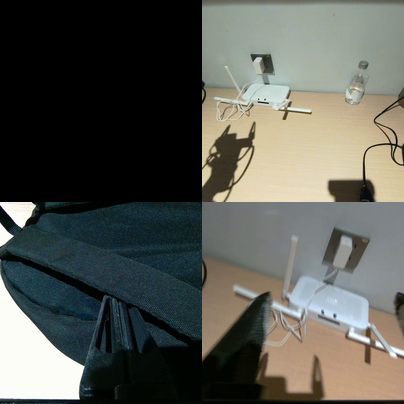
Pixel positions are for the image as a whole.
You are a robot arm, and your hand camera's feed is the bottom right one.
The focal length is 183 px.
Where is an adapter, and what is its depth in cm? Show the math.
Position in the image: (342, 251)
Edge pixels: (338, 268), (349, 236)
Size in pixels = sqrt((349 - 338)**2 + (268 - 236)**2) = 34 px
True size ~ 8.0 cm
Depth = focal length * true size / size in pixels = 183 * 8.0 / 34 = 43.1 cm
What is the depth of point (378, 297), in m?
0.536
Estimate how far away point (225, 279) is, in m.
0.512
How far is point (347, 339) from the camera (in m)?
0.452
